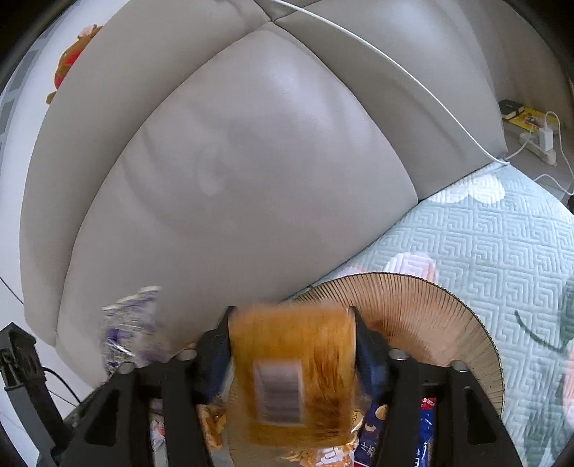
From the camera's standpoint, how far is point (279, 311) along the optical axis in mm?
94

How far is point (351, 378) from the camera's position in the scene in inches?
3.13

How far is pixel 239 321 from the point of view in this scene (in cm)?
9.3

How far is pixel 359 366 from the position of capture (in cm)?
8.2

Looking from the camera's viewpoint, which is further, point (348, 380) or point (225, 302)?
point (225, 302)

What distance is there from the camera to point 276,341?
0.086 m

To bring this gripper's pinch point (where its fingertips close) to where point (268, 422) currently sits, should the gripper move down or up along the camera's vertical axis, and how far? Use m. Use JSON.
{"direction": "down", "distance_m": 0.042}

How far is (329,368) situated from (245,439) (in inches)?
2.31

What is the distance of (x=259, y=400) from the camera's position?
0.082m

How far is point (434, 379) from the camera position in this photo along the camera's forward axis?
2.45 inches

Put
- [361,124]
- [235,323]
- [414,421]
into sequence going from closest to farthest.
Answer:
[414,421] → [235,323] → [361,124]

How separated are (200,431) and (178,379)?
2.5 cm

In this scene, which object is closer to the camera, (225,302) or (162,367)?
(162,367)

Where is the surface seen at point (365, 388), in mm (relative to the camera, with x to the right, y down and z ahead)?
(30, 54, 72)

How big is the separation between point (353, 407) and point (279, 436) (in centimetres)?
3.7

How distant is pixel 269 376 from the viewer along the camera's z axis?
8.3 centimetres

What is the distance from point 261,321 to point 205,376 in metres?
0.033

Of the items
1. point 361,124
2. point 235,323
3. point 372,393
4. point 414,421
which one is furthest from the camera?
point 361,124

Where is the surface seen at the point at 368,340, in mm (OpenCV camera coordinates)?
(34, 38, 85)

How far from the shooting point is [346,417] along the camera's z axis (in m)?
0.075

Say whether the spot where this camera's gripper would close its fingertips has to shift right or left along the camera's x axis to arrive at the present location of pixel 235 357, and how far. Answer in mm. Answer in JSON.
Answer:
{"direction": "left", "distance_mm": 24}

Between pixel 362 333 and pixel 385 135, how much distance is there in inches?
10.35

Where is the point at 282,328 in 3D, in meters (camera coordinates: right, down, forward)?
(-0.002, 0.032, 0.088)

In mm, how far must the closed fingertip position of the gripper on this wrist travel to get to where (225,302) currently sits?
191

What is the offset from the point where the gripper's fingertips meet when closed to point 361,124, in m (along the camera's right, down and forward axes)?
(0.091, -0.196, 0.110)

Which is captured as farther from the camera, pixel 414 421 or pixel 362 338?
pixel 362 338
